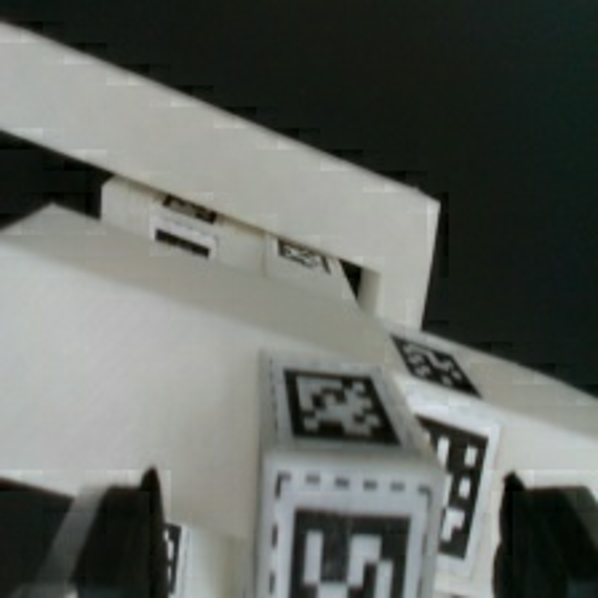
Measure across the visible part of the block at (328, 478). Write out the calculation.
Real span ≈ 3.0 cm
Endpoints: (259, 476), (440, 482)
Span in the image = √((440 - 259)² + (482 - 476)²) = 181 px
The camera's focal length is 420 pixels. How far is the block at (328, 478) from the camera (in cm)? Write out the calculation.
Distance = focal length × real span / span in the image = 420 × 3.0 / 181 = 7.0 cm
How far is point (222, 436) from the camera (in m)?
0.102
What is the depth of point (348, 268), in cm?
19.0
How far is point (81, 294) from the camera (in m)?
0.094
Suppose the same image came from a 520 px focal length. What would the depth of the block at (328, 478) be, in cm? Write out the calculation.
Distance = focal length × real span / span in the image = 520 × 3.0 / 181 = 8.6 cm
